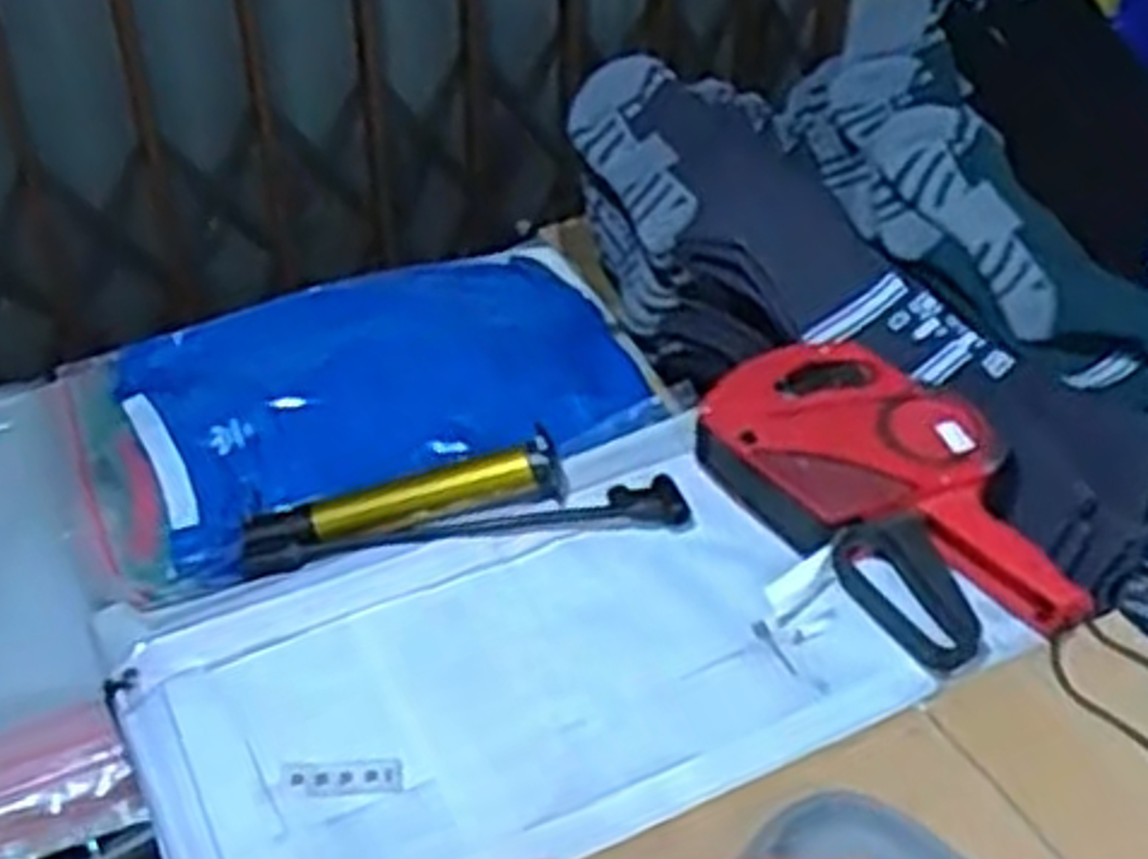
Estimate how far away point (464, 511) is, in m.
0.85
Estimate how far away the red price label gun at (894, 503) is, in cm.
82.8
